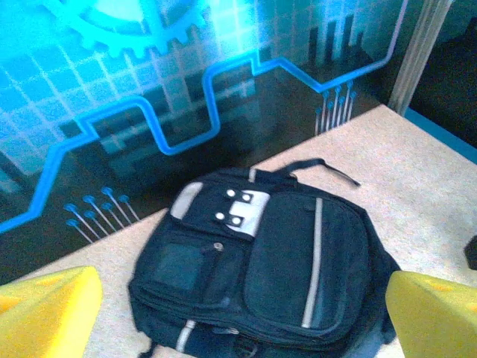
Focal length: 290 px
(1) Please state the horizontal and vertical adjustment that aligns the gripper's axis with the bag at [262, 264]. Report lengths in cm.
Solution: Right 3.3 cm, down 27.1 cm
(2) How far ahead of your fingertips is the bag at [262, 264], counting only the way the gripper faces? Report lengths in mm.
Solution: Around 296 mm
